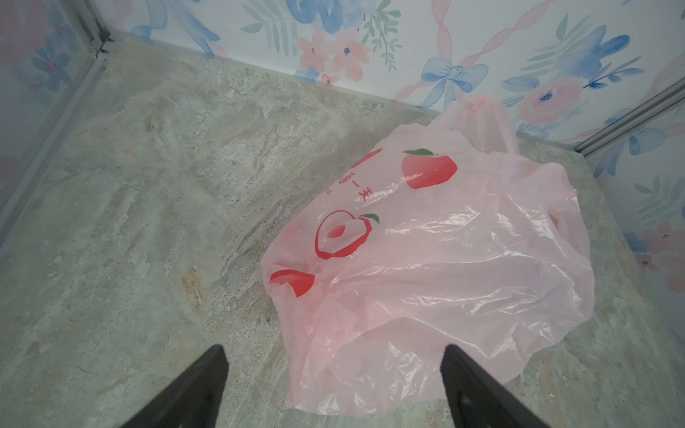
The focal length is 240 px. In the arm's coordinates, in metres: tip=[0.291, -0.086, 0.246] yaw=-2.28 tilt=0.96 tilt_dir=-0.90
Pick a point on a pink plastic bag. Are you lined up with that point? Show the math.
Pink plastic bag: pixel (436, 251)
Spot straight below the gripper: (299, 350)
Offset right in the image ≈ 0.125 m
Offset up in the image ≈ 0.080 m
Image right, in the arm's axes = (cos(yaw), sin(yaw)) = (cos(-2.28), sin(-2.28)) = (-0.651, -0.759)
Image up, in the arm's axes = (-sin(yaw), cos(yaw)) = (0.759, -0.651)
Move = offset right * image right + offset up * image up = 0.125 * (-0.651, -0.759) + 0.080 * (0.759, -0.651) = (-0.021, -0.147) m
Target = tip + move = (0.291, -0.086) + (-0.021, -0.147) = (0.270, -0.233) m
Distance to move = sqrt((-0.021)^2 + (-0.147)^2) = 0.148 m
Lined up (within 0.02 m)? 0.148 >= 0.02, so no
